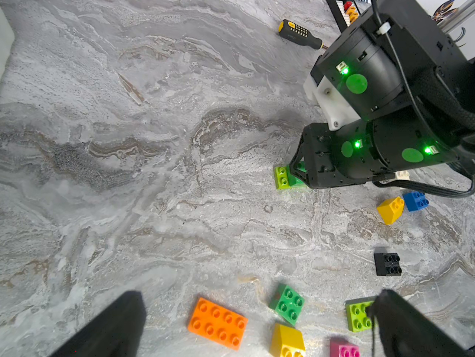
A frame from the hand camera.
Query: how do i move the hand so it points straight at the orange brick seen at [216, 324], left/right and up/down
Measure in cm. Leave out the unit. Use signs: + is right and up.
Result: [-5.0, -19.1]
Query: Teleop check — nudging the hand 8 cm forward, would it still be short of the orange brick seen at [216, 324]?
Result: Yep
